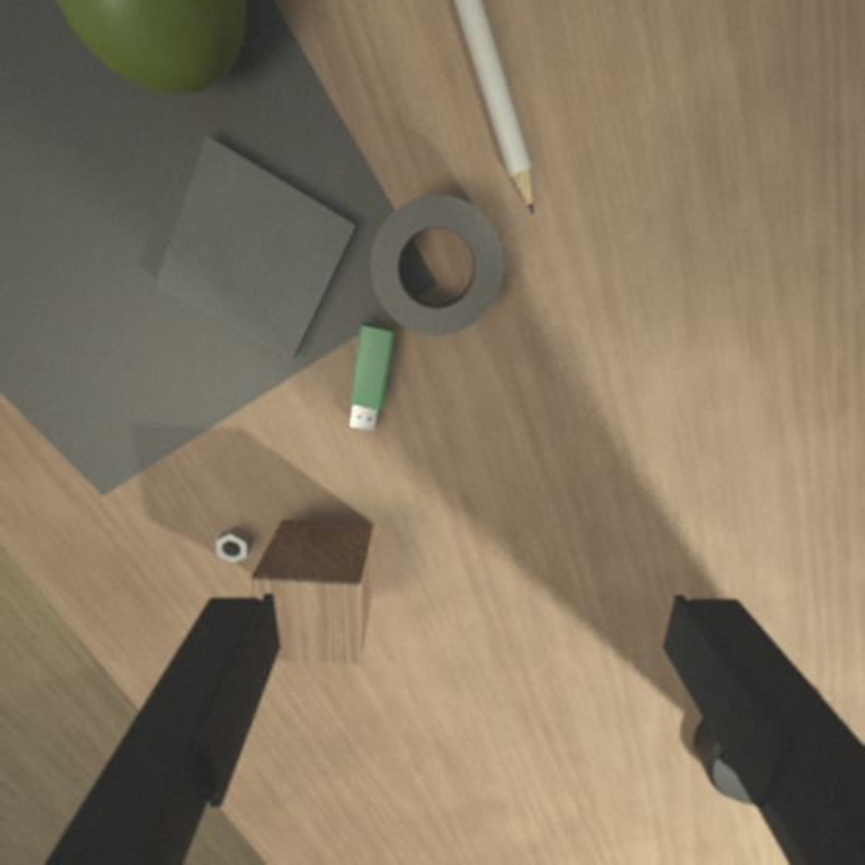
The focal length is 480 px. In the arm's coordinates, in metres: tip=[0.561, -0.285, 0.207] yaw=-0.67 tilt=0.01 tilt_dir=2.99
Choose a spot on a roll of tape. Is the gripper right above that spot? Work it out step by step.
Roll of tape: pixel (479, 244)
Going straight down, the gripper lands at: (451, 406)
Gap right in the image ≈ 0.009 m
Gap up in the image ≈ 0.074 m
Image right, in the arm's axes = (cos(yaw), sin(yaw)) = (cos(-0.67), sin(-0.67)) = (0.784, -0.621)
Image up, in the arm's axes = (-sin(yaw), cos(yaw)) = (0.621, 0.784)
Move = gap right · image right + gap up · image up = 0.009 · (0.784, -0.621) + 0.074 · (0.621, 0.784) = (0.053, 0.052) m
New position = tip + move = (0.561, -0.285) + (0.053, 0.052) = (0.614, -0.233) m
Length of the move = √(0.053² + 0.052²) = 0.074 m
Lined up (within 0.02 m)? 0.074 ≥ 0.02, so no
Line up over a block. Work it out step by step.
Block: pixel (318, 589)
Going straight down, the gripper lands at: (451, 406)
Gap right in the image ≈ -0.061 m
Gap up in the image ≈ -0.073 m
Image right, in the arm's axes = (cos(yaw), sin(yaw)) = (cos(-0.67), sin(-0.67)) = (0.784, -0.621)
Image up, in the arm's axes = (-sin(yaw), cos(yaw)) = (0.621, 0.784)
Move = gap right · image right + gap up · image up = -0.061 · (0.784, -0.621) + (-0.073) · (0.621, 0.784) = (-0.093, -0.019) m
New position = tip + move = (0.561, -0.285) + (-0.093, -0.019) = (0.468, -0.304) m
Length of the move = √((-0.093)² + (-0.019)²) = 0.095 m
Lined up to begin with (within 0.02 m)? 0.095 ≥ 0.02, so no
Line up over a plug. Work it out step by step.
Plug: pixel (371, 374)
Going straight down, the gripper lands at: (451, 406)
Gap right in the image ≈ -0.038 m
Gap up in the image ≈ 0.018 m
Image right, in the arm's axes = (cos(yaw), sin(yaw)) = (cos(-0.67), sin(-0.67)) = (0.784, -0.621)
Image up, in the arm's axes = (-sin(yaw), cos(yaw)) = (0.621, 0.784)
Move = gap right · image right + gap up · image up = -0.038 · (0.784, -0.621) + 0.018 · (0.621, 0.784) = (-0.019, 0.038) m
New position = tip + move = (0.561, -0.285) + (-0.019, 0.038) = (0.542, -0.247) m
Length of the move = √((-0.019)² + 0.038²) = 0.042 m
Lined up to begin with (within 0.02 m)? 0.042 ≥ 0.02, so no
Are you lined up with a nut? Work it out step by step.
Nut: pixel (232, 550)
Going straight down, the gripper lands at: (451, 406)
Gap right in the image ≈ -0.121 m
Gap up in the image ≈ -0.086 m
Image right, in the arm's axes = (cos(yaw), sin(yaw)) = (cos(-0.67), sin(-0.67)) = (0.784, -0.621)
Image up, in the arm's axes = (-sin(yaw), cos(yaw)) = (0.621, 0.784)
Move = gap right · image right + gap up · image up = -0.121 · (0.784, -0.621) + (-0.086) · (0.621, 0.784) = (-0.148, 0.008) m
New position = tip + move = (0.561, -0.285) + (-0.148, 0.008) = (0.413, -0.277) m
Length of the move = √((-0.148)² + 0.008²) = 0.148 m
Lined up (within 0.02 m)? 0.148 ≥ 0.02, so no
